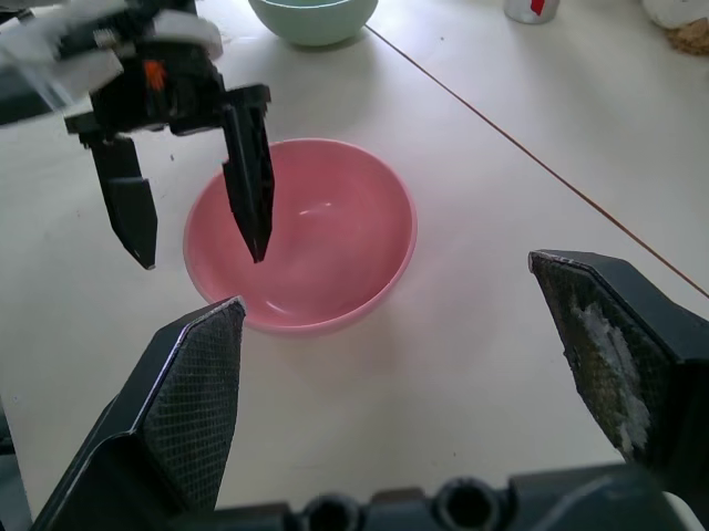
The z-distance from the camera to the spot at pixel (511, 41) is 418 mm.
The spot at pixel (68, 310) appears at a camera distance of 285 mm.
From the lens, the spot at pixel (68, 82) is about 142 mm away.
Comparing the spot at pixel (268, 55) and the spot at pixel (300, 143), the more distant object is the spot at pixel (268, 55).
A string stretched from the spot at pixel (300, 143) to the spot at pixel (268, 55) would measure 209 mm.
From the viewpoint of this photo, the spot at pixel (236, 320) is 100 mm away.
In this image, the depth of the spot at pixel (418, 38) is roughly 425 mm.
